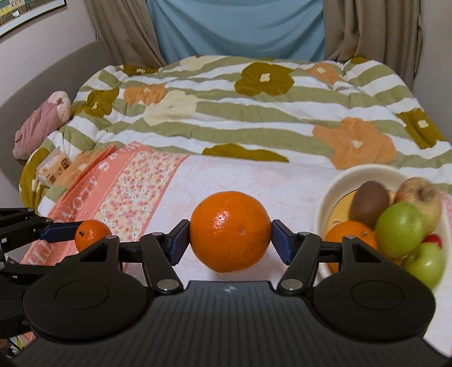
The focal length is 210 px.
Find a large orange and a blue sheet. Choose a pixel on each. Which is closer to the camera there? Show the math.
Large orange: at (229, 224), depth ~ 12.3 cm
Blue sheet: at (251, 28), depth ~ 113.3 cm
Comparison: 12.3 < 113.3
Closer: large orange
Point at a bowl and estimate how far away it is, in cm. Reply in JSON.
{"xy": [346, 182], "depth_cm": 23.8}
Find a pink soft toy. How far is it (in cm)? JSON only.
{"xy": [52, 113], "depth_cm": 69.9}
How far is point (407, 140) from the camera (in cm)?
51.4
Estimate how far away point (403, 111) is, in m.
0.630
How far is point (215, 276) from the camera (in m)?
0.212
